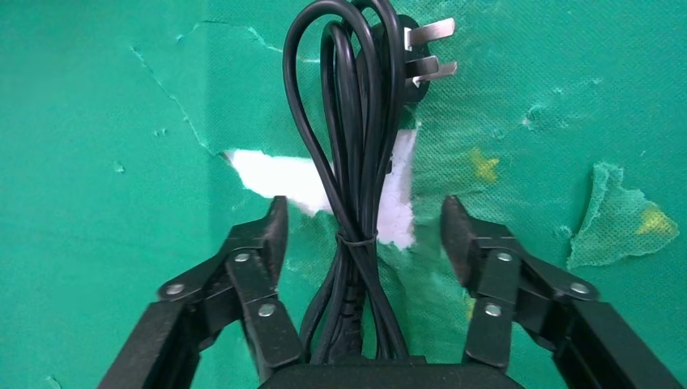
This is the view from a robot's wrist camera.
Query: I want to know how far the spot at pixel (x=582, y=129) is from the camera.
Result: roughly 20.4 centimeters
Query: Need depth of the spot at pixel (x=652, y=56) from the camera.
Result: roughly 19.1 centimeters
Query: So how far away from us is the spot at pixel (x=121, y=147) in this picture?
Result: roughly 27.5 centimeters
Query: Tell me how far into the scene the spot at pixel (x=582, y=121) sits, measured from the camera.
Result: roughly 20.3 centimeters
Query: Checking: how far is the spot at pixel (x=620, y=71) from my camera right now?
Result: roughly 19.5 centimeters
